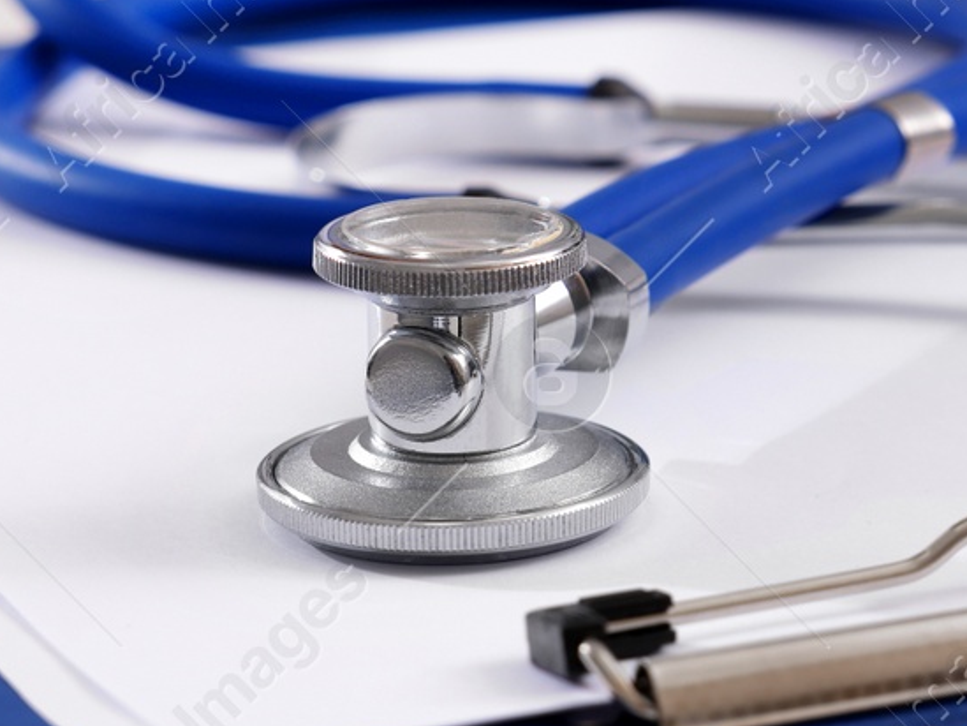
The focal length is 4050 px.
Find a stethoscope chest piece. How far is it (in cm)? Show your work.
Location: (453, 397)
Opposite edges: (450, 561), (455, 200)
Apparent span = √((455 − 450)² + (561 − 200)²) = 361 px
Physical span ≈ 4.5 cm
Distance = focal length × physical span ÷ apparent span = 4050 × 4.5 ÷ 361 = 50.5 cm
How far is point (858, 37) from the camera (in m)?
0.723
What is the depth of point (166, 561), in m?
0.499
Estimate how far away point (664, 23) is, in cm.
74.2
